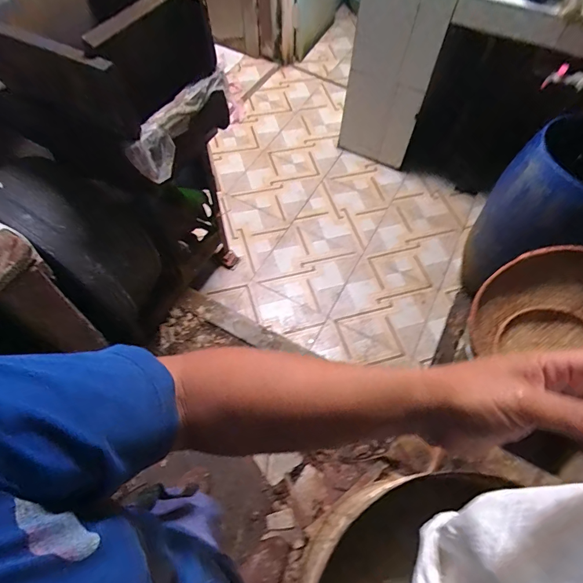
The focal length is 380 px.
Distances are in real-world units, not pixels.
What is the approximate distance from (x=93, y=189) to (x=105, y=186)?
0.038 meters

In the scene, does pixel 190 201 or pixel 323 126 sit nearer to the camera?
pixel 190 201

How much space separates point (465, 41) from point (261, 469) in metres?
1.889

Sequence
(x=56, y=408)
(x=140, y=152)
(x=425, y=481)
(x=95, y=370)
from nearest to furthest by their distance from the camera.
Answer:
(x=56, y=408) → (x=95, y=370) → (x=425, y=481) → (x=140, y=152)

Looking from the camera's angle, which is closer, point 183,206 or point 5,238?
point 5,238

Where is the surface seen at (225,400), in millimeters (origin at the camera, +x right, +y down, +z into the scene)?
(-54, 88, 308)

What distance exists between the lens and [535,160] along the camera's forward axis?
124.7 cm

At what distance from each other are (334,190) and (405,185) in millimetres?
420

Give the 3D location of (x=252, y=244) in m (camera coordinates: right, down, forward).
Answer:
(-0.196, -0.234, 1.911)

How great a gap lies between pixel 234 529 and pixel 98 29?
4.541 feet

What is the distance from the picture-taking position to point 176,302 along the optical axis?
1533 millimetres

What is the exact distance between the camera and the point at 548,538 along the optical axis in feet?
1.076

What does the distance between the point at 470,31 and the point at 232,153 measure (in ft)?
4.178

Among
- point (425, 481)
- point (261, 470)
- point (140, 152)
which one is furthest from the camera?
point (261, 470)

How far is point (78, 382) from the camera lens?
0.846 ft

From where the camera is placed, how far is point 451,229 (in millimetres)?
2027

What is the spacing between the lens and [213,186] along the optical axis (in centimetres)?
144.6

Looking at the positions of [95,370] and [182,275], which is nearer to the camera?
[95,370]

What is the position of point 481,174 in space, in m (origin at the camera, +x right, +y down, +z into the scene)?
(1.048, -0.643, 2.097)

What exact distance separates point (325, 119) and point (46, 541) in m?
2.532

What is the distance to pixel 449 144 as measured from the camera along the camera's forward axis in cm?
204.4

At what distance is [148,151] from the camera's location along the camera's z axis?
3.118 feet

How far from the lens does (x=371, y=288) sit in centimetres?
180.4
